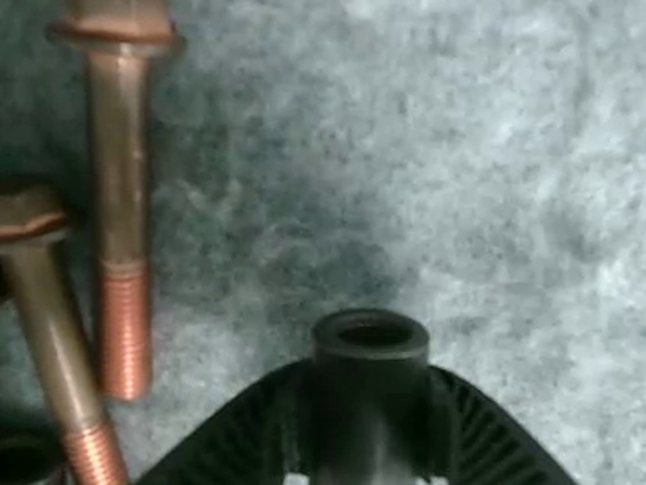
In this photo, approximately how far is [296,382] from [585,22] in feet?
0.244

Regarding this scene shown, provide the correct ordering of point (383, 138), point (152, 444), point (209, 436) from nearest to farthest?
1. point (209, 436)
2. point (383, 138)
3. point (152, 444)

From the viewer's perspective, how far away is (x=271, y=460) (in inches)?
4.01

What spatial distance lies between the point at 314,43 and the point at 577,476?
95 millimetres

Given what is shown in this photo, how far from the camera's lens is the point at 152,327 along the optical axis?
0.461ft

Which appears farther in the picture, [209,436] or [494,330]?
[494,330]

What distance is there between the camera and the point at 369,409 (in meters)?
0.107

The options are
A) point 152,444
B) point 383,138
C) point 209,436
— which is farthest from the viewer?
point 152,444

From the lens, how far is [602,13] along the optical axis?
0.112 metres

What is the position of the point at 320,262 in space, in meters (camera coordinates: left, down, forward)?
(0.000, 0.004, 0.131)

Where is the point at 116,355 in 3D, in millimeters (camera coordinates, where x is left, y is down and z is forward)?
(38, 21, 137)

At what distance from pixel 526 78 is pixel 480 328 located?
46mm

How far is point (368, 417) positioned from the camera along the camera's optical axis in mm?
107

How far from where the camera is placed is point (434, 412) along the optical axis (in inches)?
4.39

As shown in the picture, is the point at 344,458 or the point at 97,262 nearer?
the point at 344,458

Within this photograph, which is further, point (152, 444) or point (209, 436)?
point (152, 444)

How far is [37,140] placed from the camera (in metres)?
0.134

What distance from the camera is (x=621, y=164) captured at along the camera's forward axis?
0.118 meters

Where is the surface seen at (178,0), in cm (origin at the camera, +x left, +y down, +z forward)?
(2.4, -4.0, 12.3)

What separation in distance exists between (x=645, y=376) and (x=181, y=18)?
0.341 ft

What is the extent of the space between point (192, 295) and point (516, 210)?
62 millimetres

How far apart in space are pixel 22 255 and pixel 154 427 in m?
0.042

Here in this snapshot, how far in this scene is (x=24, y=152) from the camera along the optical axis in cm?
13.5
